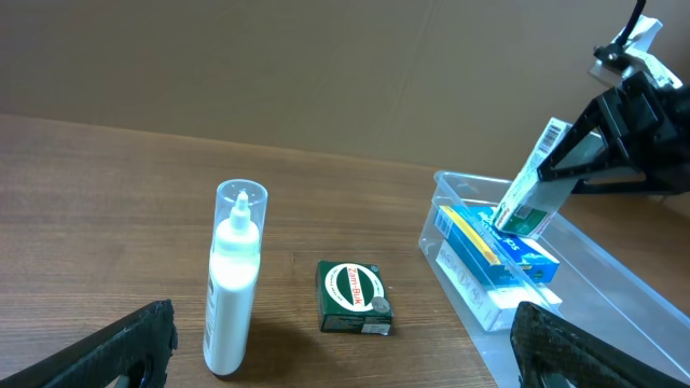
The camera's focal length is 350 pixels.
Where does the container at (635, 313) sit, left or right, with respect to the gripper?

right

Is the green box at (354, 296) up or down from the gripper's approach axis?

down

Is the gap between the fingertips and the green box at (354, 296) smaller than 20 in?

Yes

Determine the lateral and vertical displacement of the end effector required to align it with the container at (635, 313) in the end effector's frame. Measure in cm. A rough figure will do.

right 25 and down 15

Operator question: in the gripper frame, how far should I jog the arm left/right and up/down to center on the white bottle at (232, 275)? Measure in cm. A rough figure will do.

left 7 and down 6

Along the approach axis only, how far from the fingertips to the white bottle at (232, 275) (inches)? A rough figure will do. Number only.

4

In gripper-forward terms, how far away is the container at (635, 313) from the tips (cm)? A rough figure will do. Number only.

16

